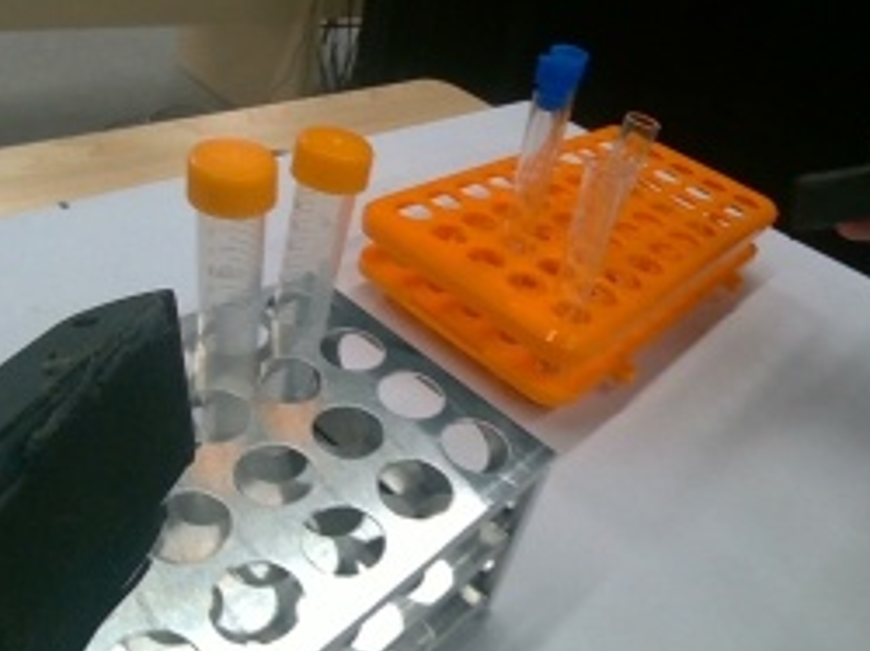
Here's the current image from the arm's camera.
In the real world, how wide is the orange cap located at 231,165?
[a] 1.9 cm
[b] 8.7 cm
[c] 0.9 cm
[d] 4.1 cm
a
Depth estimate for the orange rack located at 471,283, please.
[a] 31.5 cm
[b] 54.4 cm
a
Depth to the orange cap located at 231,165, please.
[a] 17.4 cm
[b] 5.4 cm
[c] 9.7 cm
a
